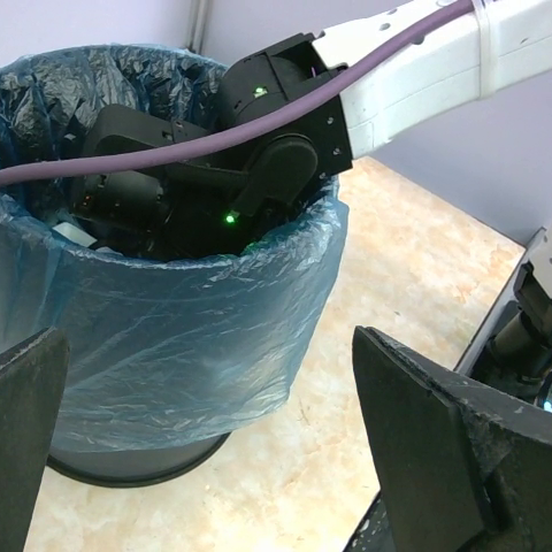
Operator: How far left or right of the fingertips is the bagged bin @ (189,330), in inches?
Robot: Left by 0.4in
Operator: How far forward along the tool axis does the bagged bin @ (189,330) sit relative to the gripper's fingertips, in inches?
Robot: 2.3in
